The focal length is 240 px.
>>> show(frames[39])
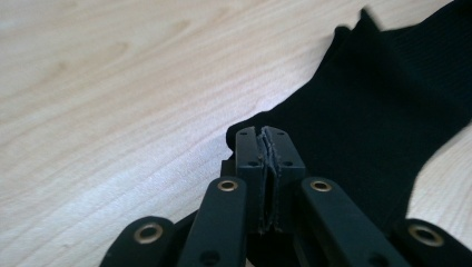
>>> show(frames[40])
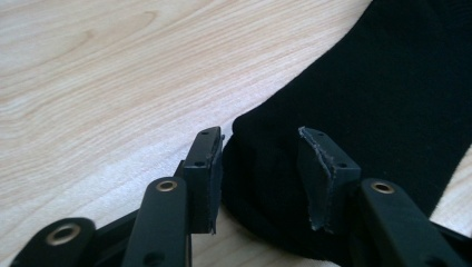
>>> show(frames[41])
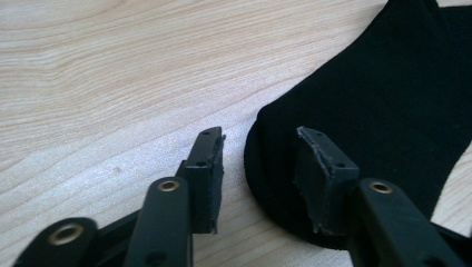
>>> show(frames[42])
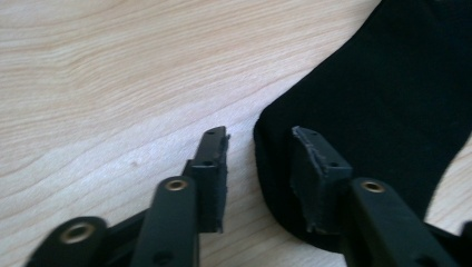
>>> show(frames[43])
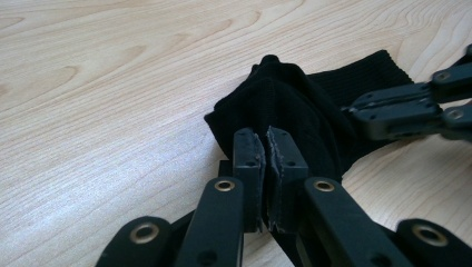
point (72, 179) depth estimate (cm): 13.6
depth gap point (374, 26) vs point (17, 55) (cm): 9.1
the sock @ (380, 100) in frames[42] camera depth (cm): 12.4
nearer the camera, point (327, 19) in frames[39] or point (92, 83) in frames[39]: point (92, 83) in frames[39]
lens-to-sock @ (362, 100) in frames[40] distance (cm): 11.5
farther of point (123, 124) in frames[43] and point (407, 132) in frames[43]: point (123, 124) in frames[43]
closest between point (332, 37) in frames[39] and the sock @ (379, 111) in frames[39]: sock @ (379, 111) in frames[39]
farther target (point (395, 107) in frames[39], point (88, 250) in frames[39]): point (395, 107) in frames[39]
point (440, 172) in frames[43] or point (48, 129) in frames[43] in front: point (48, 129) in frames[43]
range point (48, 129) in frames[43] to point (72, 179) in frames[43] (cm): 3.8
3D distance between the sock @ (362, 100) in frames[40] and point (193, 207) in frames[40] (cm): 9.3
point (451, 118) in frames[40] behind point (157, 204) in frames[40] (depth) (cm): 4.8
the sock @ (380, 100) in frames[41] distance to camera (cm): 12.8
